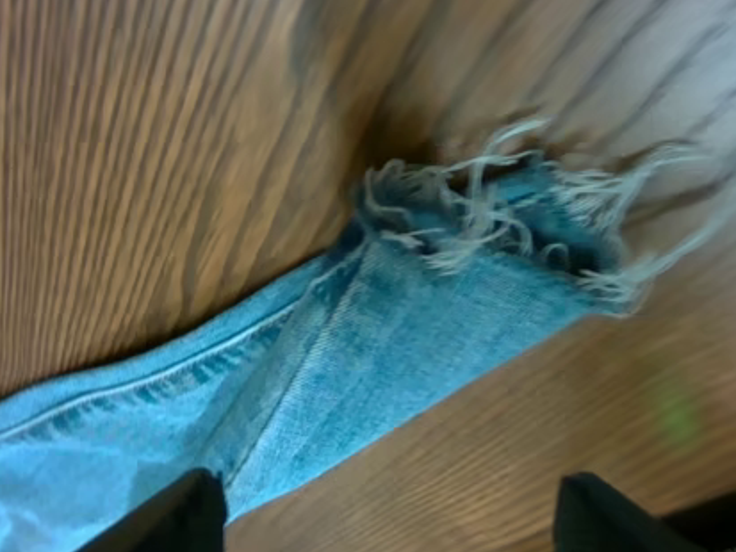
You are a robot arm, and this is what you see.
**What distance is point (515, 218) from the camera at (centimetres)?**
12.2 centimetres

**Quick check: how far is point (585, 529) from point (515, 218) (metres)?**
0.064 metres

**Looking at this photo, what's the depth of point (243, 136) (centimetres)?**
12.8 centimetres

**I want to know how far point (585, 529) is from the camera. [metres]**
0.081 metres

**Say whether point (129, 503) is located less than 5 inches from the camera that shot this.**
No

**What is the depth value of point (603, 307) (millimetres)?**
131 millimetres

